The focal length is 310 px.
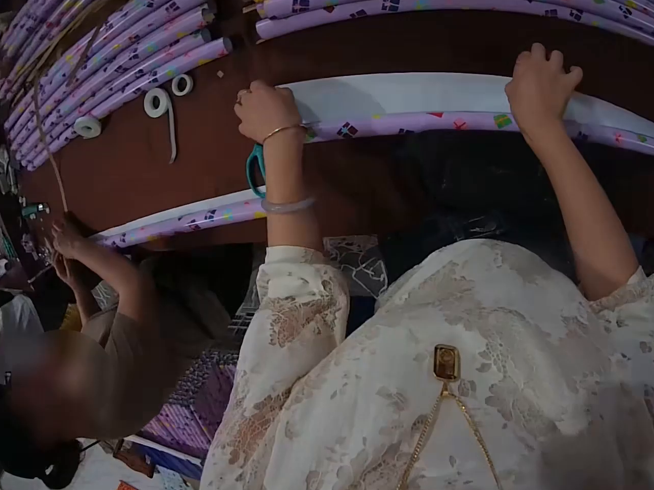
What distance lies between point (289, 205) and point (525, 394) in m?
0.297

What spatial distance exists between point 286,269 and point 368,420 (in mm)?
204

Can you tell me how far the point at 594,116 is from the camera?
0.970 feet

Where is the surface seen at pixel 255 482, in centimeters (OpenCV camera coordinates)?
(-4.7, 15.0, 15.3)

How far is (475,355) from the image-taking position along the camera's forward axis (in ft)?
0.611

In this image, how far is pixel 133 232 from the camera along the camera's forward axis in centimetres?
57.2

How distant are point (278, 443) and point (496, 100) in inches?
17.35

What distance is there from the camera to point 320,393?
7.70 inches

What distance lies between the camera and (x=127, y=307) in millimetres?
539

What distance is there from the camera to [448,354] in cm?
18.9

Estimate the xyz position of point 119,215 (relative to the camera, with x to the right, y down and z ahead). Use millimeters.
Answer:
(-456, -75, 577)

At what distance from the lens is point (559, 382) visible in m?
0.138

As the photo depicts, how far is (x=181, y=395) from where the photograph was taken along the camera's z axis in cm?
109.8

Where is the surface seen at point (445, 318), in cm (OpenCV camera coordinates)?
(8.6, 5.2, 21.0)

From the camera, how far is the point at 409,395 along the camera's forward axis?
0.172m

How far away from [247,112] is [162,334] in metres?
0.494

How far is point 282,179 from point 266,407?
241 millimetres
